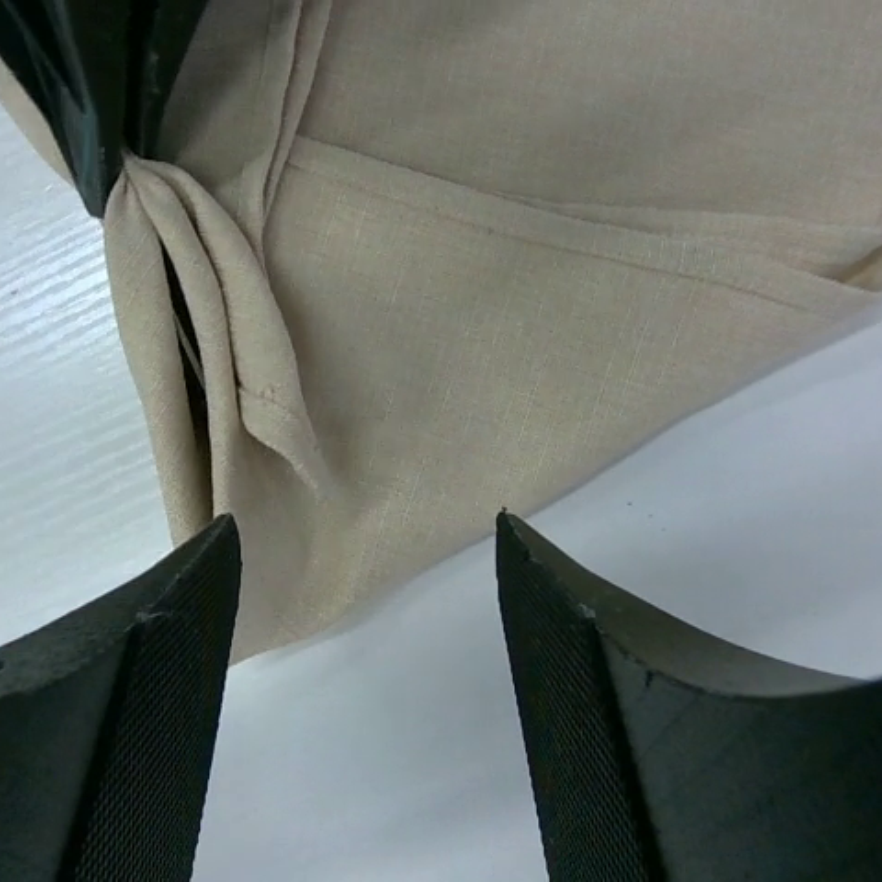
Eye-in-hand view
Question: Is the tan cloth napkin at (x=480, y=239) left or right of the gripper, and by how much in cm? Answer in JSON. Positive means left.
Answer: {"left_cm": -4}

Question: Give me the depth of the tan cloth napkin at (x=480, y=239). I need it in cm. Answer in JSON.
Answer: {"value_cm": 23}

